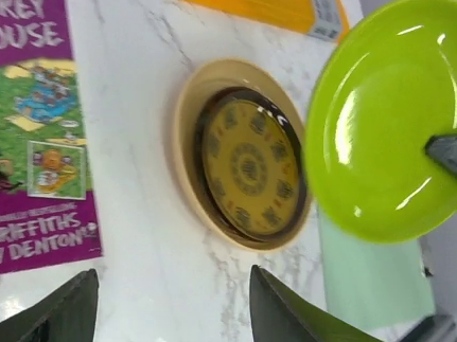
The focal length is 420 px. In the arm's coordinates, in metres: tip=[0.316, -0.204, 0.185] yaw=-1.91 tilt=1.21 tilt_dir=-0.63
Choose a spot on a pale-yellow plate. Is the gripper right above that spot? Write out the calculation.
Pale-yellow plate: at (187, 131)
Where the gripper would land: (24, 302)
Error right in the picture ~ 0.125 m
Error up in the picture ~ 0.154 m
Picture right, in the arm's axes = (cos(yaw), sin(yaw)) = (cos(-1.91), sin(-1.91)) = (-0.333, -0.943)
Picture up, in the arm's axes = (-sin(yaw), cos(yaw)) = (0.943, -0.333)
Move = error right * picture right + error up * picture up = 0.125 * (-0.333, -0.943) + 0.154 * (0.943, -0.333) = (0.104, -0.169) m
Target = tip + move = (0.316, -0.204) + (0.104, -0.169) = (0.420, -0.373) m
Length of the move = sqrt(0.104**2 + (-0.169)**2) = 0.198 m
Lined up (within 0.02 m)? 0.198 >= 0.02, so no
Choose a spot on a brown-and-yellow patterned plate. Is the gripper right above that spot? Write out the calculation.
Brown-and-yellow patterned plate: at (250, 163)
Where the gripper would land: (24, 302)
Error right in the picture ~ 0.210 m
Error up in the picture ~ 0.145 m
Picture right, in the arm's axes = (cos(yaw), sin(yaw)) = (cos(-1.91), sin(-1.91)) = (-0.333, -0.943)
Picture up, in the arm's axes = (-sin(yaw), cos(yaw)) = (0.943, -0.333)
Move = error right * picture right + error up * picture up = 0.210 * (-0.333, -0.943) + 0.145 * (0.943, -0.333) = (0.067, -0.246) m
Target = tip + move = (0.316, -0.204) + (0.067, -0.246) = (0.383, -0.450) m
Length of the move = sqrt(0.067**2 + (-0.246)**2) = 0.255 m
Lined up (within 0.02 m)? 0.255 >= 0.02, so no
